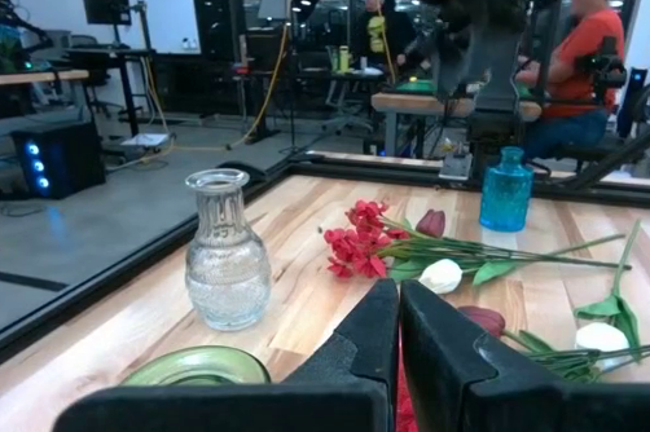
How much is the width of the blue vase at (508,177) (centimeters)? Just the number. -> 6.0
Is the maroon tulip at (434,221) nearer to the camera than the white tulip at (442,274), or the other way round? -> white tulip
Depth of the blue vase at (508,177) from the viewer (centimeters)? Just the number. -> 54.7
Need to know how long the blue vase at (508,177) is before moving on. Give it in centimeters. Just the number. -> 11.4
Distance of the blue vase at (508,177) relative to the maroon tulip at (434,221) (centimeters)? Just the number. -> 12.1
